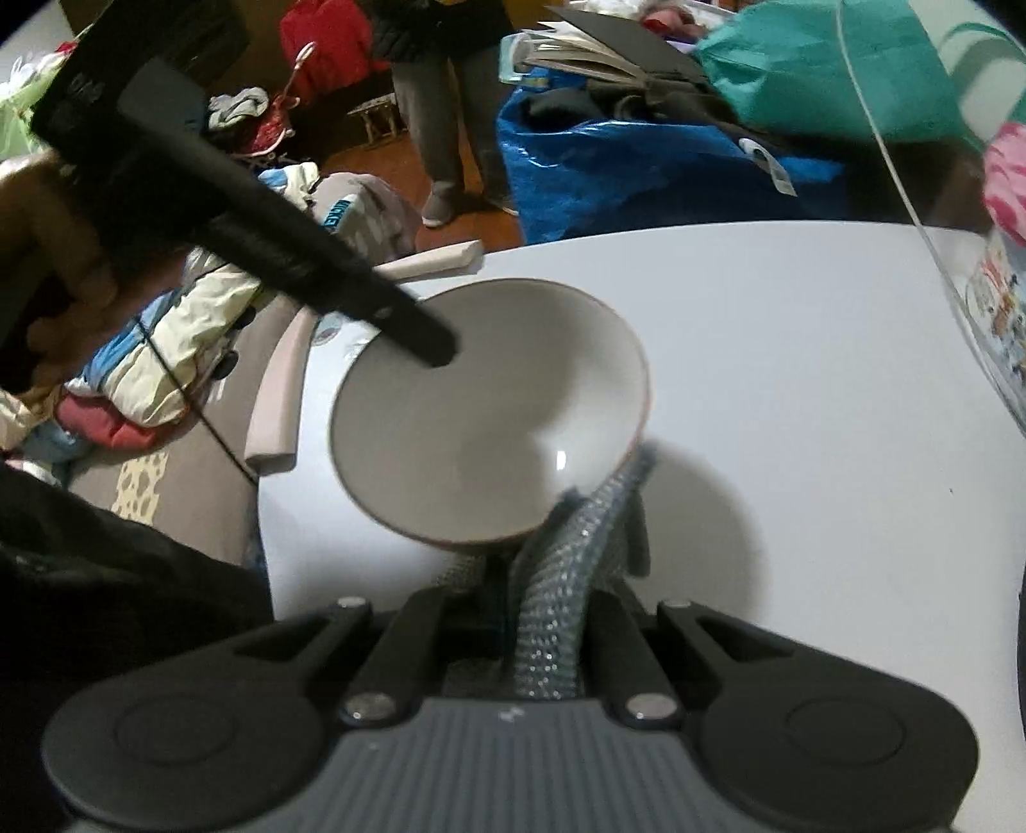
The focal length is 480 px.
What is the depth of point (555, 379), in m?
0.18
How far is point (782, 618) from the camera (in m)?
0.16
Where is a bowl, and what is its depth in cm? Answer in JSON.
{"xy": [457, 455], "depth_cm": 18.4}
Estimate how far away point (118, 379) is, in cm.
59.0
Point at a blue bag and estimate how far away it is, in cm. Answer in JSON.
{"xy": [593, 177], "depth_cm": 38.7}
